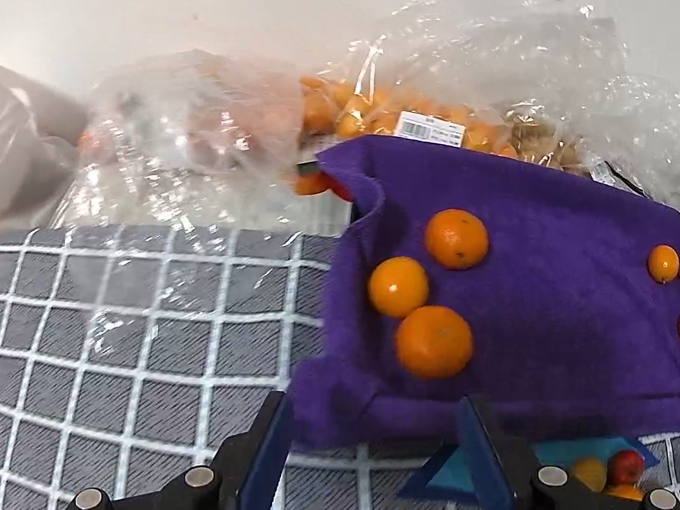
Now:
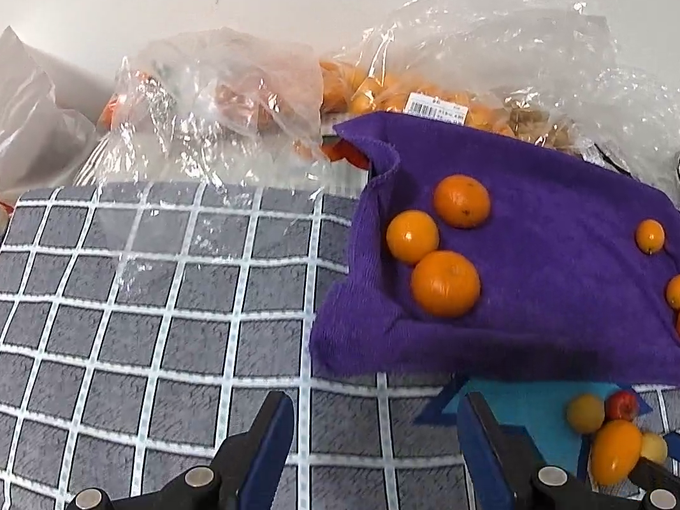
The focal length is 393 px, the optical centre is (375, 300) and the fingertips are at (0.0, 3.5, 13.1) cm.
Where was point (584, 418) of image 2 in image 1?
[586, 479]
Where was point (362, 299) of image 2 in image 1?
[338, 369]
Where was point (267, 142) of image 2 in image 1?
[243, 176]
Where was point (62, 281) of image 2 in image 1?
[37, 336]
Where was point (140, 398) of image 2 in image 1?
[114, 467]
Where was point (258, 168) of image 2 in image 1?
[233, 206]
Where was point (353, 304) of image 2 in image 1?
[329, 375]
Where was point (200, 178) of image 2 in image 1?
[171, 222]
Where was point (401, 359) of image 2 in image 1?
[380, 435]
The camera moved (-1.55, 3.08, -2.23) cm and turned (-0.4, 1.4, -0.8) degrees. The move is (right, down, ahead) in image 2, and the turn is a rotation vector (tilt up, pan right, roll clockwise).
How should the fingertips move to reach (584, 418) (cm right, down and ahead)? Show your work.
In image 1: (586, 479)
Lens distortion: too large to triangulate
Estimated depth ≈ 19.6 cm
Right of the camera ≈ 12.1 cm
Down from the camera ≈ 6.8 cm
From the fingertips = (right, down, depth) - fingertips = (12.1, 6.8, 19.6) - (0.0, 3.5, 13.1) = (12.1, 3.3, 6.5) cm
Between the fingers? no
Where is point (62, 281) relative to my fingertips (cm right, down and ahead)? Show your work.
In image 1: (37, 336)
Lens distortion: too large to triangulate
Estimated depth ≈ 19.7 cm
Right of the camera ≈ -20.5 cm
Down from the camera ≈ -1.2 cm
From the fingertips = (right, down, depth) - fingertips = (-20.5, -1.2, 19.7) - (0.0, 3.5, 13.1) = (-20.5, -4.7, 6.6) cm
Between the fingers? no
